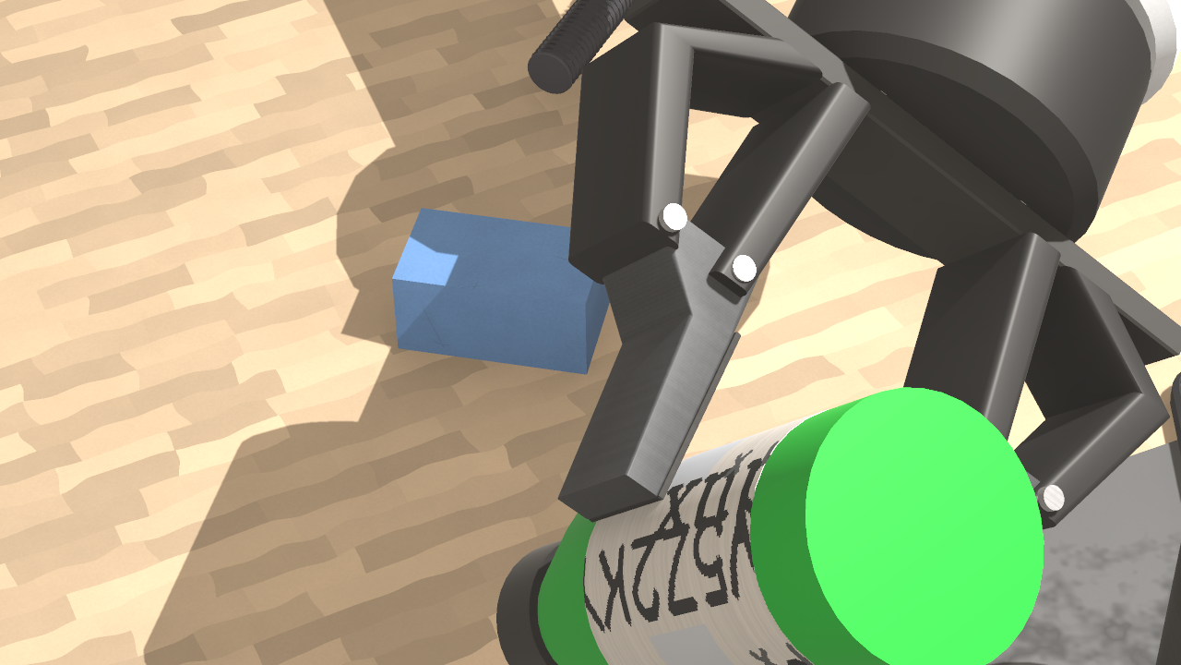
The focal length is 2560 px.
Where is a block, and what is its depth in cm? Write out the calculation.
Pixel: (495, 293)
Endpoints: (491, 360), (510, 220)
Span in the image = sqrt((510 - 491)^2 + (360 - 220)^2) = 141 px
Actual span: about 4.0 cm
Depth = focal length * actual span / span in the image = 2560 * 4.0 / 141 = 72.6 cm
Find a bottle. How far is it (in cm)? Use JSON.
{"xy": [801, 551], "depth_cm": 37.0}
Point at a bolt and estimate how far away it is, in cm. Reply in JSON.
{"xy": [575, 42], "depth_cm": 80.4}
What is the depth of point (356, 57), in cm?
83.6
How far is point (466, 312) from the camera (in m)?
0.716
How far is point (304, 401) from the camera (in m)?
0.716
